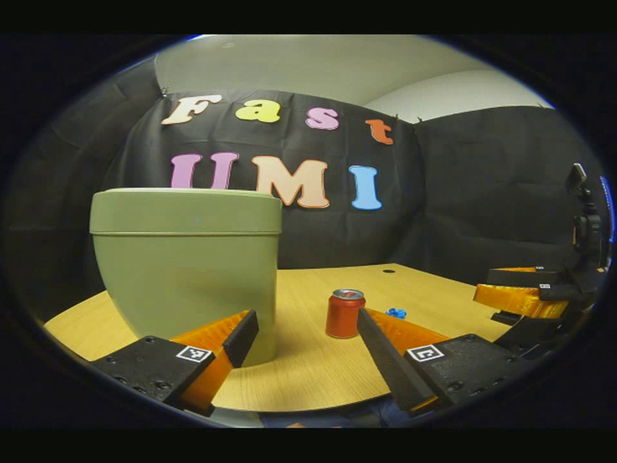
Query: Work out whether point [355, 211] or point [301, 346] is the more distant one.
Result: Point [355, 211]
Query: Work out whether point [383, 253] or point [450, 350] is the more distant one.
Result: Point [383, 253]
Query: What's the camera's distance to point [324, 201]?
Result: 0.970 m
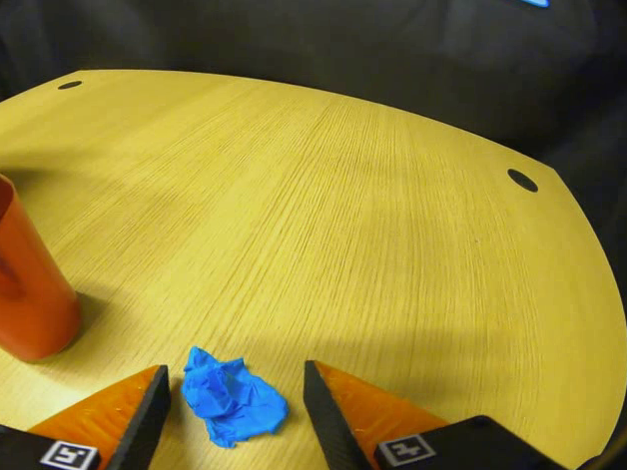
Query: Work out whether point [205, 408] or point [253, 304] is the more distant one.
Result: Point [253, 304]
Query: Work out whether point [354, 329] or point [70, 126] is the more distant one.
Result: Point [70, 126]
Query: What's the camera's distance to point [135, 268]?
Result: 0.189 m
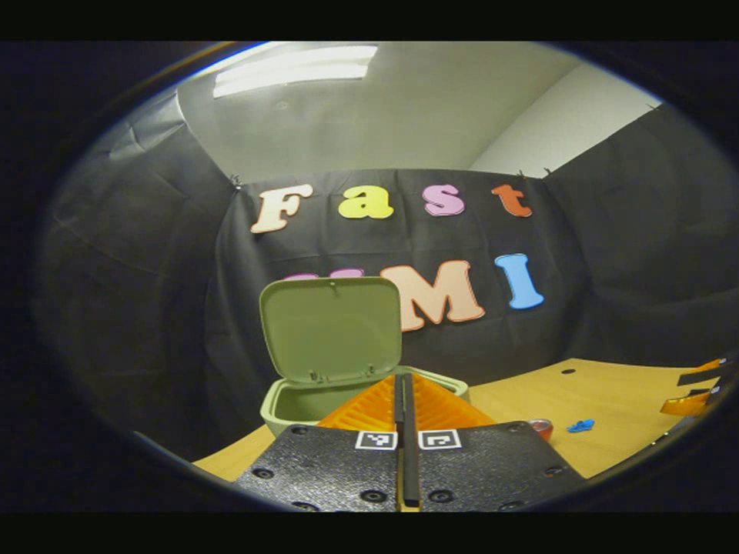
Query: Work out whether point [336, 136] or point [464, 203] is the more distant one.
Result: Point [336, 136]
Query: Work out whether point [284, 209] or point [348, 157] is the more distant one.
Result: Point [348, 157]
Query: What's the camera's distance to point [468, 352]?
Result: 0.851 m
